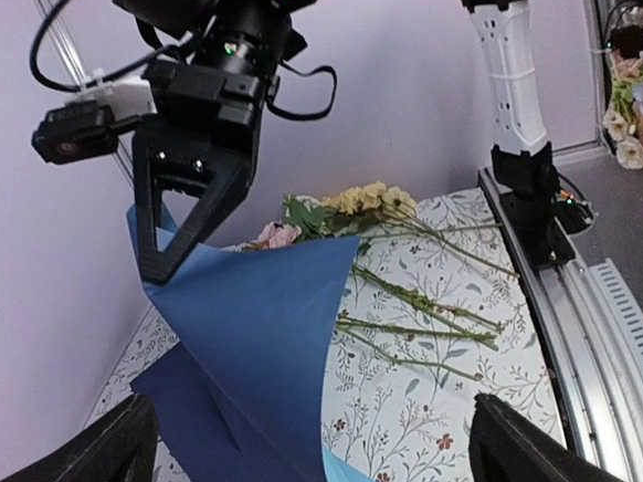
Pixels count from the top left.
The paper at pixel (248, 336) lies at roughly six inches from the camera.
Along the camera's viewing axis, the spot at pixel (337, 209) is thirty inches out.
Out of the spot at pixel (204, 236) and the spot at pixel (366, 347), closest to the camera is the spot at pixel (204, 236).
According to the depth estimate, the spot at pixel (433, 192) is thirty inches from the camera.
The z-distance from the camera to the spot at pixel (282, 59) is nine inches.
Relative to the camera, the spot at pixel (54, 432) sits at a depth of nineteen inches.
